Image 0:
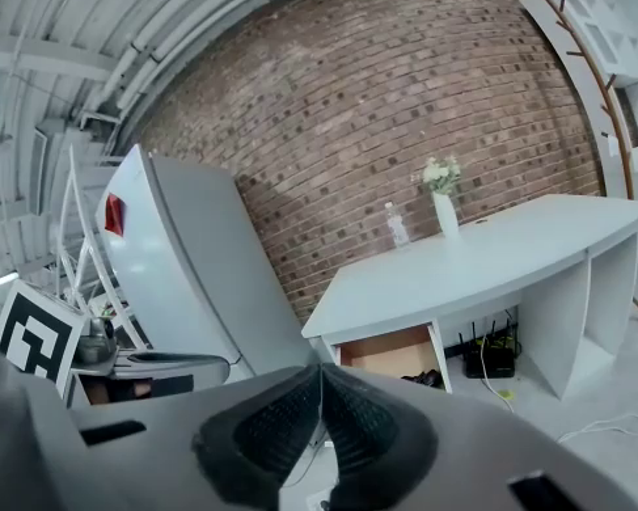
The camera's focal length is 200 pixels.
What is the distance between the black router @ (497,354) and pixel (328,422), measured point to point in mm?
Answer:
1180
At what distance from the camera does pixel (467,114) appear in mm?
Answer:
692
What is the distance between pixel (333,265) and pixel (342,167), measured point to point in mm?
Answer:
496
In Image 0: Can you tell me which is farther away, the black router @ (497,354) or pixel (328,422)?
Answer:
black router @ (497,354)
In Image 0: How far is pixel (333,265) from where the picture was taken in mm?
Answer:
1038
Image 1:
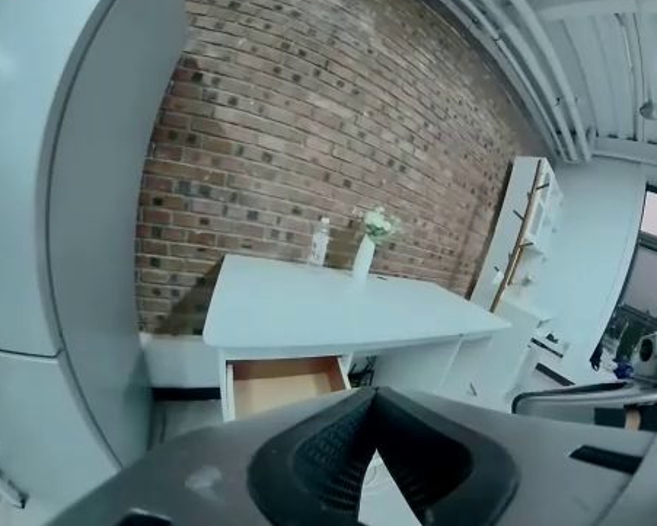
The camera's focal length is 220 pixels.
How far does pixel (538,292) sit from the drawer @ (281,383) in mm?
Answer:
2592
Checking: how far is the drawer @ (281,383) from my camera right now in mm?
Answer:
547
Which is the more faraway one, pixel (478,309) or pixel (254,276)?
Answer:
pixel (478,309)
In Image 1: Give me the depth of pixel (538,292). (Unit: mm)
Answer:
1681
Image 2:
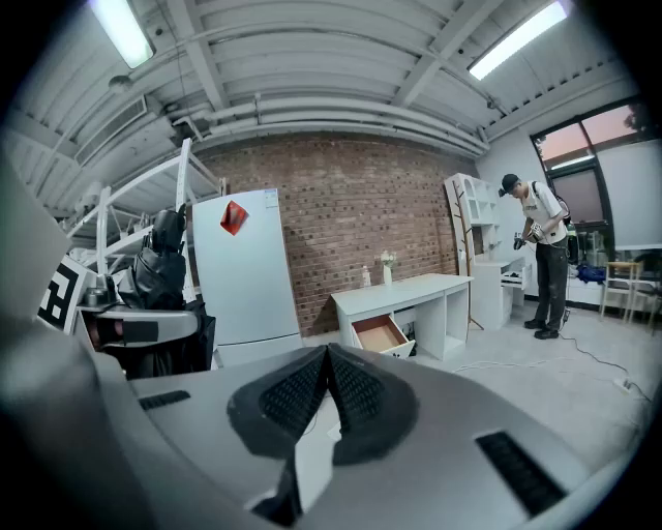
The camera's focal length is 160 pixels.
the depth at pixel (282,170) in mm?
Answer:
1340
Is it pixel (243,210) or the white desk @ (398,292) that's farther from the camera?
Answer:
white desk @ (398,292)
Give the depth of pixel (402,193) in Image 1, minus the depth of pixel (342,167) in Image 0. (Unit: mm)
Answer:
175
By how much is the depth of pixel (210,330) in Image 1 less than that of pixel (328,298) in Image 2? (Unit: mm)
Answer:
1084
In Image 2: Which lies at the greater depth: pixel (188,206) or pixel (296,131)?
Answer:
pixel (296,131)
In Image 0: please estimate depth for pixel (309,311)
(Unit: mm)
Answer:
1140
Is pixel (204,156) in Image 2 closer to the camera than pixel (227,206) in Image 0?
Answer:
No
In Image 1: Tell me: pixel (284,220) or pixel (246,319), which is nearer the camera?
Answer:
pixel (246,319)
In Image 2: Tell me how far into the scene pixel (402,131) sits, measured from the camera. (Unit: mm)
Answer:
1433
